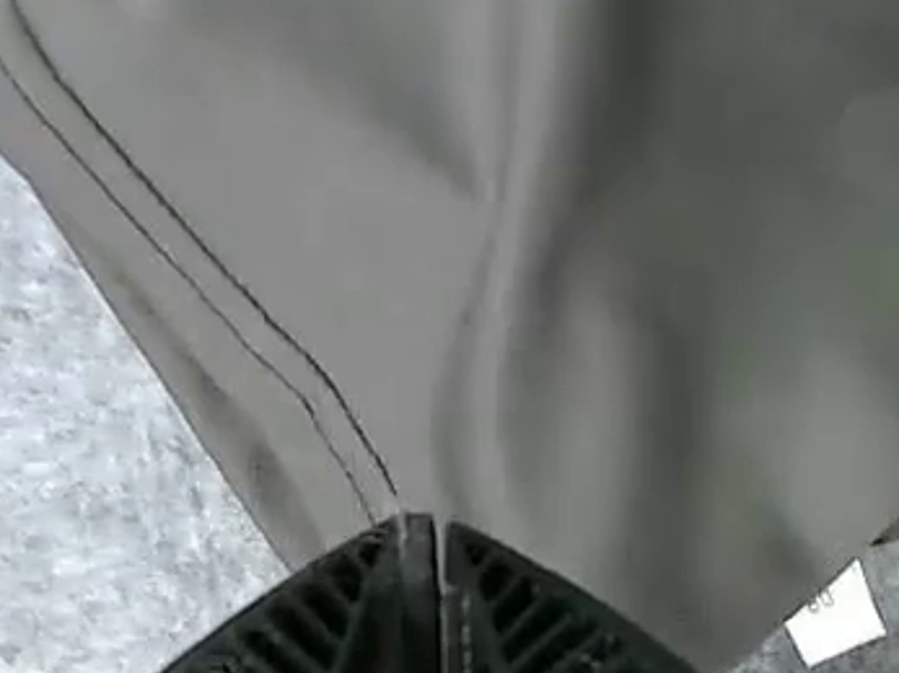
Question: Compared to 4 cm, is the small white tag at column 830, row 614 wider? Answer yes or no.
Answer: no

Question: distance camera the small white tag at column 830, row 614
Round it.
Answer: 22 cm

